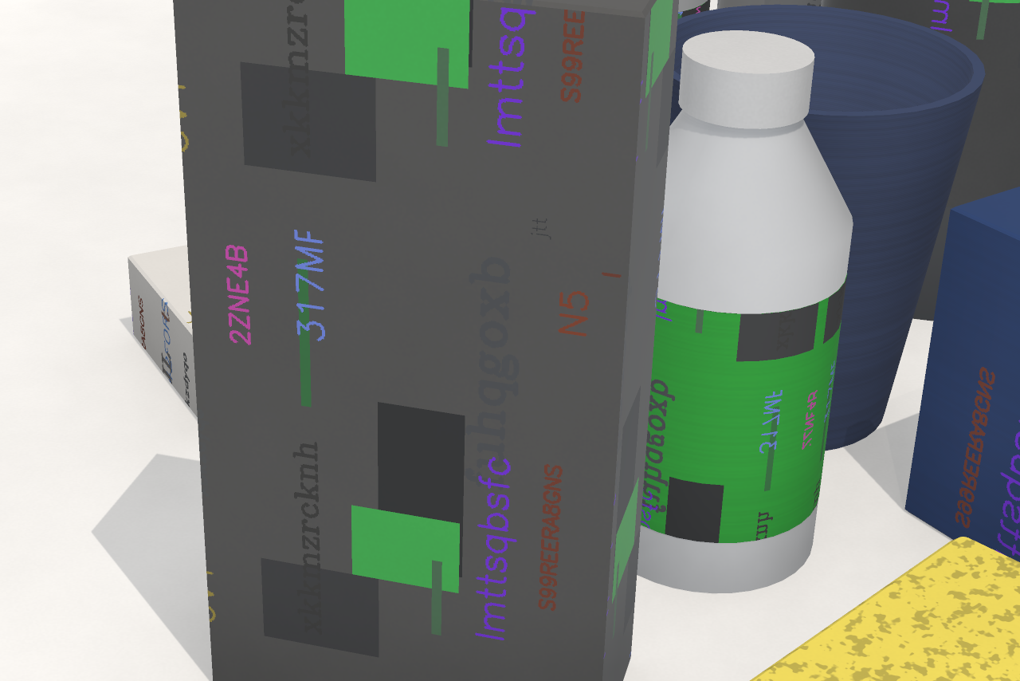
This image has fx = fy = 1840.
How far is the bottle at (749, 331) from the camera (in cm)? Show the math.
Actual size ~ 13.6 cm
Edges: (730, 593), (771, 33)
Size in the image = sqrt((771 - 730)**2 + (593 - 33)**2) = 561 px
Distance = focal length * actual size / size in the image = 1840 * 13.6 / 561 = 44.6 cm
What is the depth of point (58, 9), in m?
0.85
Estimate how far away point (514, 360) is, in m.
0.36
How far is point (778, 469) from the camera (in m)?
0.44
